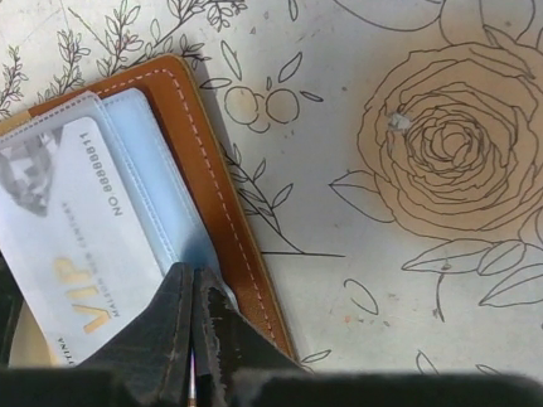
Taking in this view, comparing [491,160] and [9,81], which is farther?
[9,81]

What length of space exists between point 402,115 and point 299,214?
0.034 metres

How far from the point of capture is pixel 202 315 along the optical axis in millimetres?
102

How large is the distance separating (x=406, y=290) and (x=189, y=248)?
0.055m

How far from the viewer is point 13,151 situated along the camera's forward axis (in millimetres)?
145

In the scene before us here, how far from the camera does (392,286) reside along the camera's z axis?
0.131 m

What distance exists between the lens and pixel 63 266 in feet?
0.508

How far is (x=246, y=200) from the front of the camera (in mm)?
140

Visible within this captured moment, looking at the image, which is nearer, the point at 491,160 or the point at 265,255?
the point at 491,160

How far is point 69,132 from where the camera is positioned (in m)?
0.138

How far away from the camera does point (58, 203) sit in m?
0.147

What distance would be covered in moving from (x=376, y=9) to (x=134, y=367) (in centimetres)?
8.1

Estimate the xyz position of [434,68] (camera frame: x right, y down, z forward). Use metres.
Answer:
(0.031, -0.026, 0.110)

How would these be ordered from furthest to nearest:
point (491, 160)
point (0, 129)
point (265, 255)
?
1. point (0, 129)
2. point (265, 255)
3. point (491, 160)

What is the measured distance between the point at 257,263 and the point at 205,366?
0.064 metres

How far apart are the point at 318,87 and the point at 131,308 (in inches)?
3.28

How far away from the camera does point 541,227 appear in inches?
4.46

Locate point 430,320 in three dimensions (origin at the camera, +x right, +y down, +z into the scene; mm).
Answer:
(36, 27, 131)

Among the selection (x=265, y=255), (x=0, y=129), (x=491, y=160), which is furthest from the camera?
(x=0, y=129)

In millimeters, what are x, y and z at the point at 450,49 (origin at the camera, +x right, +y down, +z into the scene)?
(33, -29, 108)

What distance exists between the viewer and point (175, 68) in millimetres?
130

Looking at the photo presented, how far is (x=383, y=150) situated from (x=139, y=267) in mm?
73

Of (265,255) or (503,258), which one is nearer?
(503,258)
